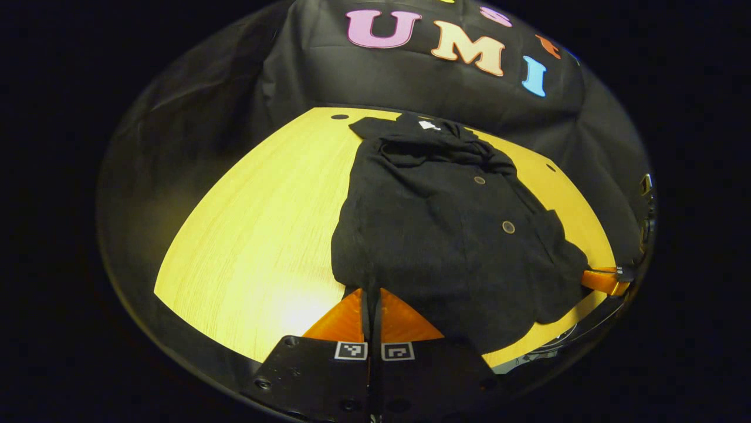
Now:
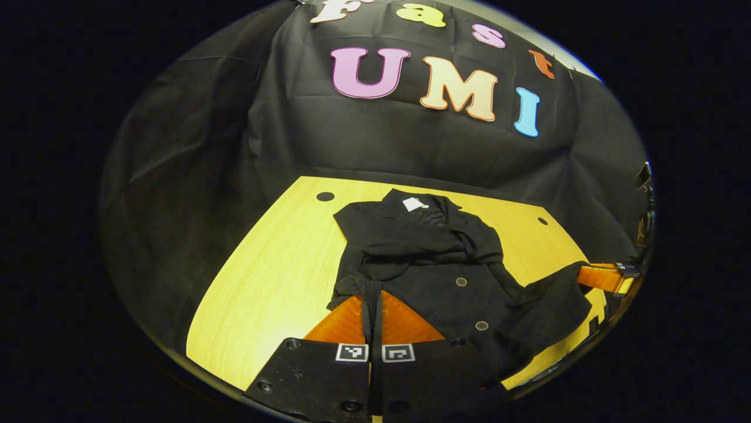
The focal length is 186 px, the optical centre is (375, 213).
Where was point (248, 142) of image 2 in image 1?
[262, 86]
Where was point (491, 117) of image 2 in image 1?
[500, 73]
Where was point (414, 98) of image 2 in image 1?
[425, 50]
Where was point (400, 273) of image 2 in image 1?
[418, 164]
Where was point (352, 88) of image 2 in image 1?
[367, 40]
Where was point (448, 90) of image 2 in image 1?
[458, 46]
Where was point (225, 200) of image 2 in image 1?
[236, 136]
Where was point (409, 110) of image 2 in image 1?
[420, 59]
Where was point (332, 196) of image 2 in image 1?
[346, 116]
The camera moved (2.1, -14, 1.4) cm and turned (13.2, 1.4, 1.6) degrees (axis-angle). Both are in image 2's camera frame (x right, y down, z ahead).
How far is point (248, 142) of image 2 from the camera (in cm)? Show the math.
Match in image 1: (262, 86)
Lens distortion: too large to triangulate
Estimated depth ≈ 61.2 cm
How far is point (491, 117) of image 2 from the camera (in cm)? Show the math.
Match in image 1: (500, 73)
Lens distortion: too large to triangulate
Estimated depth ≈ 57.4 cm
